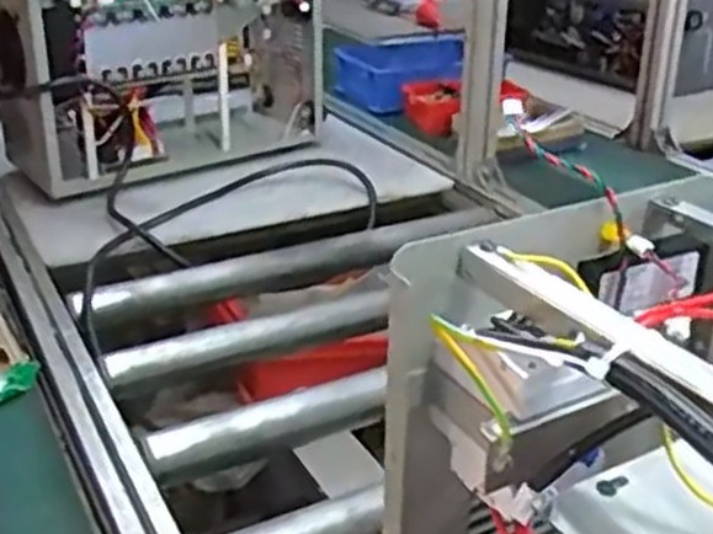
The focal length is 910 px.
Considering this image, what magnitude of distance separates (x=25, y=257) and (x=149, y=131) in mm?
318

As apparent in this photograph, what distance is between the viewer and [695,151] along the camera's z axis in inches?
59.16

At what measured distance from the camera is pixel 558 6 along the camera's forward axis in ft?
6.715

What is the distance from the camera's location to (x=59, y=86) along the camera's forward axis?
1.201 m

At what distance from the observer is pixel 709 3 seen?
1750mm

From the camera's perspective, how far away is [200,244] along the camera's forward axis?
1205 millimetres

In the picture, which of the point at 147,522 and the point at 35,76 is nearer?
the point at 147,522

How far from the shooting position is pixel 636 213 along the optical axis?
44.7cm

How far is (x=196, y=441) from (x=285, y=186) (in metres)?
0.557

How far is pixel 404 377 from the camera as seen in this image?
0.405 meters

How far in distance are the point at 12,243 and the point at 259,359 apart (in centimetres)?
43.8

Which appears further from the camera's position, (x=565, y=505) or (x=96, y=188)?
(x=96, y=188)

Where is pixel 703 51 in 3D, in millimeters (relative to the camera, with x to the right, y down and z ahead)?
(670, -419, 1764)

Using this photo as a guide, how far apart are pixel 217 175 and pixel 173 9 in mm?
258

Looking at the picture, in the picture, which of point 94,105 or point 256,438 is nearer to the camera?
point 256,438

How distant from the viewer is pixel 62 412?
79.9 cm

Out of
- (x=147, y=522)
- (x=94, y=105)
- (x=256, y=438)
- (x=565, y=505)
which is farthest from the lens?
(x=94, y=105)

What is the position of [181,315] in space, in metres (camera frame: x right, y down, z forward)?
(-0.217, 0.059, 1.123)

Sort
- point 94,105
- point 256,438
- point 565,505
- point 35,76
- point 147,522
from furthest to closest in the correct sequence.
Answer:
point 94,105, point 35,76, point 256,438, point 147,522, point 565,505

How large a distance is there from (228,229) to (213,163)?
201 millimetres

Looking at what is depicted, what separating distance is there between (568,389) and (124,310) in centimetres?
79.3

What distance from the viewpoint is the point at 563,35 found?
2.071 meters

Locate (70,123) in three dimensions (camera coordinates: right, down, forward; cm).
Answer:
(-41.0, -20.6, 128.5)
